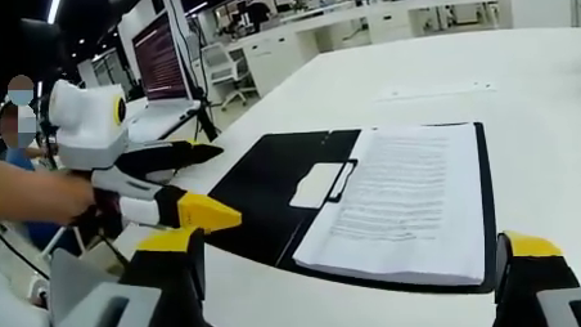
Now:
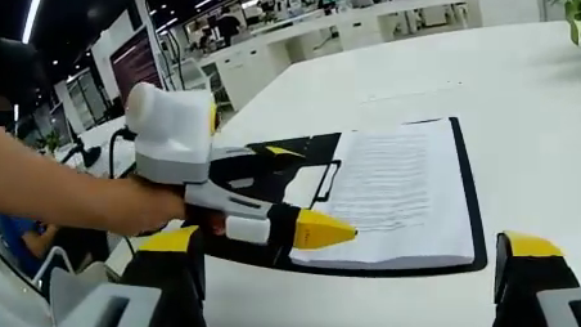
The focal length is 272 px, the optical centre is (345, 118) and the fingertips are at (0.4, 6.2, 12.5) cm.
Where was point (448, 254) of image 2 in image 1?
[457, 273]
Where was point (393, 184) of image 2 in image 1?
[408, 190]
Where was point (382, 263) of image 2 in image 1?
[388, 275]
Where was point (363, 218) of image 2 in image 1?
[372, 224]
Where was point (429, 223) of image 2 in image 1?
[441, 237]
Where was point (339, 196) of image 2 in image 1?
[352, 198]
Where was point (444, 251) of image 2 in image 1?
[453, 270]
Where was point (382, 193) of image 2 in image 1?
[395, 199]
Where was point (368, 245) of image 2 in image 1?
[375, 254]
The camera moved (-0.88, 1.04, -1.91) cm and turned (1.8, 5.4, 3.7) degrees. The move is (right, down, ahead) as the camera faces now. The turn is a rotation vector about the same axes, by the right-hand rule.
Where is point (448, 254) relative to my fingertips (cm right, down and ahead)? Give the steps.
Same point in image 1: (457, 273)
Lens distortion: too large to triangulate
Depth ≈ 24.3 cm
Right of the camera ≈ 10.8 cm
Down from the camera ≈ 14.1 cm
Offset = (right, down, depth) - fingertips = (10.8, 14.1, 24.3) - (0.4, 6.2, 12.5) = (10.4, 7.9, 11.8) cm
Between the fingers? no
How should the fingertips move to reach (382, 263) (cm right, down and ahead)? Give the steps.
Same point in image 1: (388, 275)
Lens distortion: too large to triangulate
Depth ≈ 26.2 cm
Right of the camera ≈ 4.0 cm
Down from the camera ≈ 15.6 cm
Offset = (right, down, depth) - fingertips = (4.0, 15.6, 26.2) - (0.4, 6.2, 12.5) = (3.6, 9.4, 13.7) cm
Between the fingers? no
